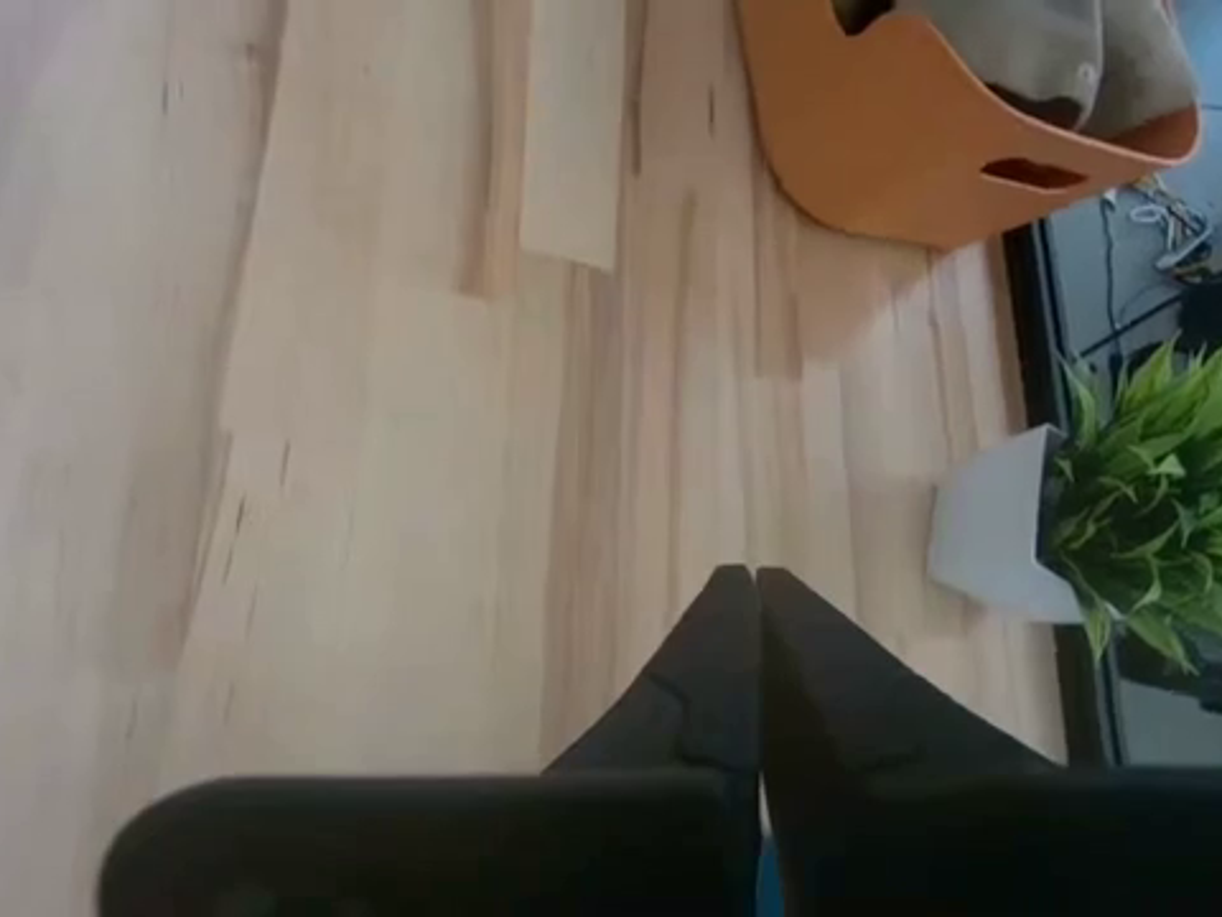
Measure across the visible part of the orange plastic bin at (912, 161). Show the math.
Actual size ≈ 18.1 cm
Edges: (756, 103), (1158, 168)
Apparent size = sqrt((1158 - 756)^2 + (168 - 103)^2) = 407 px
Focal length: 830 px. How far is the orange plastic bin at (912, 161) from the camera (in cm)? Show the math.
Depth = focal length * actual size / apparent size = 830 * 18.1 / 407 = 36.9 cm
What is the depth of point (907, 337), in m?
0.43
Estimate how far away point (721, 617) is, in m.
0.09
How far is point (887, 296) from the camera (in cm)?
42.6
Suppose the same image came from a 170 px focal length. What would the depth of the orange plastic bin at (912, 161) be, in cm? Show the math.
Depth = focal length * actual size / apparent size = 170 * 18.1 / 407 = 7.6 cm
